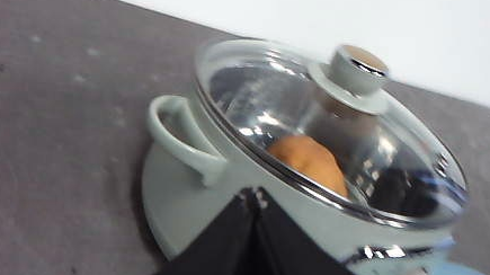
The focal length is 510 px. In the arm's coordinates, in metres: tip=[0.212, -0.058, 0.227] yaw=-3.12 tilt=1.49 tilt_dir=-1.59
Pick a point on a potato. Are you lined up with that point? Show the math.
Potato: at (309, 159)
Where the gripper would land if it went straight down: below the picture
Offset right in the picture ≈ 0.099 m
Offset up in the picture ≈ 0.250 m
Picture right, in the arm's axes = (cos(yaw), sin(yaw)) = (cos(-3.12), sin(-3.12)) = (-1.000, -0.022)
Picture up, in the arm's axes = (-sin(yaw), cos(yaw)) = (0.022, -1.000)
Move = offset right * picture right + offset up * picture up = 0.099 * (-1.000, -0.022) + 0.250 * (0.022, -1.000) = (-0.093, -0.252) m
New position = tip + move = (0.212, -0.058) + (-0.093, -0.252) = (0.119, -0.310) m
Distance to move = sqrt((-0.093)^2 + (-0.252)^2) = 0.269 m
Lined up (within 0.02 m)? 0.269 >= 0.02, so no
